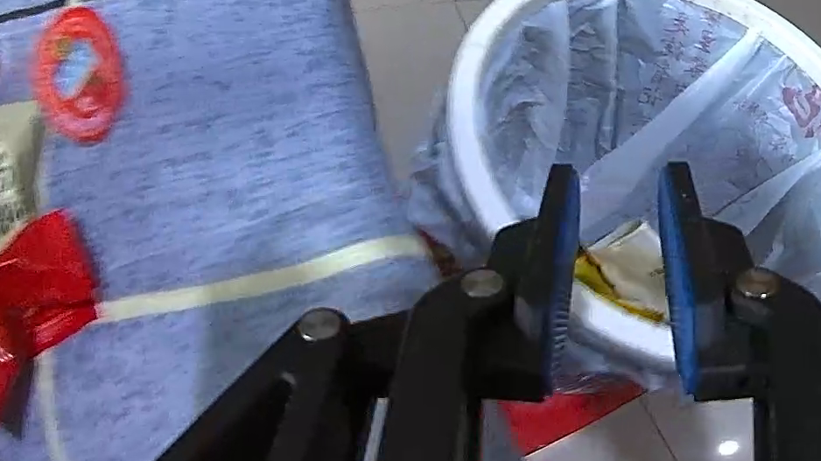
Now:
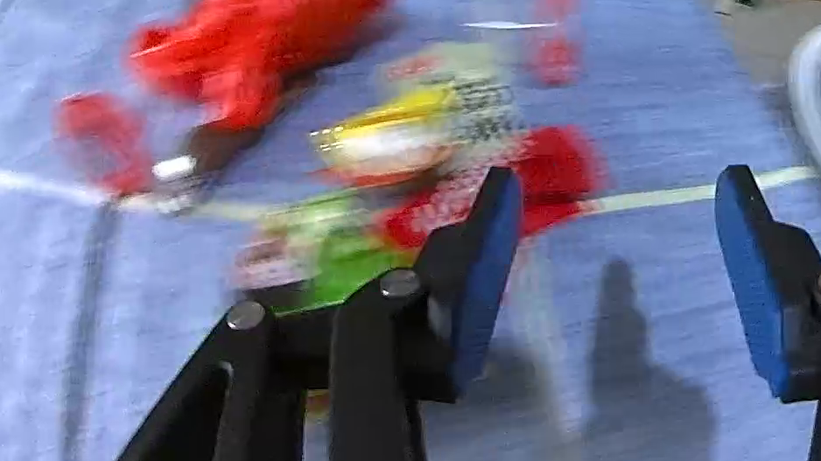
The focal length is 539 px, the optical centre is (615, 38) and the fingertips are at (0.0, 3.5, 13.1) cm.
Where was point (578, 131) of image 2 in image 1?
[86, 214]
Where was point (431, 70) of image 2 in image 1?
out of view
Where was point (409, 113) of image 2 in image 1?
out of view
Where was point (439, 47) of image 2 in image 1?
out of view
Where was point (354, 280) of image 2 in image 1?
out of view
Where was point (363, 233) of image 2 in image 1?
out of view
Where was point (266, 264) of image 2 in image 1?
out of view
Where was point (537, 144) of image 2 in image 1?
[25, 242]
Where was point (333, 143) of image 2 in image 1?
out of view
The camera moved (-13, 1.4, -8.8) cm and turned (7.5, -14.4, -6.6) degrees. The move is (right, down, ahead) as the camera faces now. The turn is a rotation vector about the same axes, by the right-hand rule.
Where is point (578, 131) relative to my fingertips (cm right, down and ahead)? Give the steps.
In image 1: (86, 214)
Lens distortion: too large to triangulate
Depth by eye ≈ 23.2 cm
Right of the camera = (x − centre x) × depth ÷ focal length = (578 − 615) × 23.2 ÷ 539 = -1.6 cm
Down from the camera = (y − centre y) × depth ÷ focal length = (131 − 38) × 23.2 ÷ 539 = 4.0 cm
Offset = (right, down, depth) − fingertips = (-1.6, 4.0, 23.2) − (0.0, 3.5, 13.1) = (-1.6, 0.5, 10.1) cm
Between the fingers? no
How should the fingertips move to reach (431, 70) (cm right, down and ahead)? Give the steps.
In image 1: out of view, so can't triangulate
Depth by eye ≈ 22.1 cm
Right of the camera ≈ -7.9 cm
Down from the camera ≈ 1.4 cm
Offset = (right, down, depth) − fingertips = (-7.9, 1.4, 22.1) − (0.0, 3.5, 13.1) = (-7.9, -2.1, 9.0) cm
Between the fingers? no
